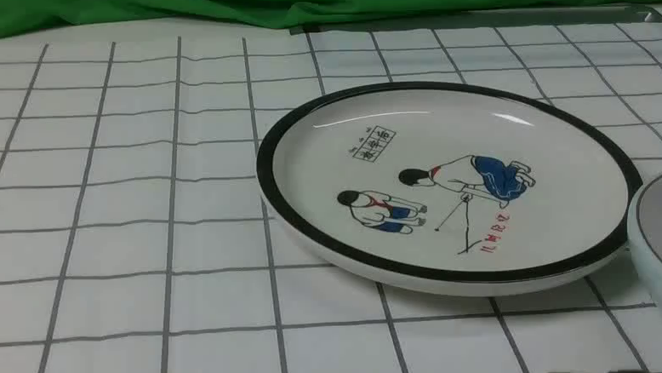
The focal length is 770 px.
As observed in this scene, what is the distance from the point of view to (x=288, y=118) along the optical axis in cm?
43.3

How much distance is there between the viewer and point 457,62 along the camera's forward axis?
555 mm

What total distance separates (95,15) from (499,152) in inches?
13.31

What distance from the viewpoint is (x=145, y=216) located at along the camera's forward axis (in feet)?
1.264

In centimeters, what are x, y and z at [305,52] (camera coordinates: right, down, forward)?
(-1.9, -9.7, 56.2)

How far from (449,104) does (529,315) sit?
170 mm

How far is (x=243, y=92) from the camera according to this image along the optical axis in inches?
19.99

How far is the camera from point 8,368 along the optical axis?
0.295 meters

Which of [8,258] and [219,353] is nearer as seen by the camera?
[219,353]

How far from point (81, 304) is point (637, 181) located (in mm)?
269

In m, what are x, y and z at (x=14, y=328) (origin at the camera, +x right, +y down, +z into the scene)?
(-0.133, 0.059, 0.315)

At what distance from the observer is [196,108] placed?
0.485 m

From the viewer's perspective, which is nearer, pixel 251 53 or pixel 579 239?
pixel 579 239

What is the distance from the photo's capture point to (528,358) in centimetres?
31.2

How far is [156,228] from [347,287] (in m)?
0.102

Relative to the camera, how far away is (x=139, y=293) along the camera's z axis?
33.6cm

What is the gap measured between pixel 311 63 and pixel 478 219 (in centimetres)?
21.0

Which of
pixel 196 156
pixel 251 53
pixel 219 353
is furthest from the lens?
pixel 251 53

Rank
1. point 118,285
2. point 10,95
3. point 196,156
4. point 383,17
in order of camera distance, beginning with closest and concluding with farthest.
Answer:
1. point 118,285
2. point 196,156
3. point 10,95
4. point 383,17

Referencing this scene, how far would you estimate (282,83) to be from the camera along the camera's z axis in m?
0.519

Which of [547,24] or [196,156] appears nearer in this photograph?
[196,156]

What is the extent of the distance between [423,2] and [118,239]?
1.132 feet

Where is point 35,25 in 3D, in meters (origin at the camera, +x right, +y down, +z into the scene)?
(-0.223, -0.121, 0.581)
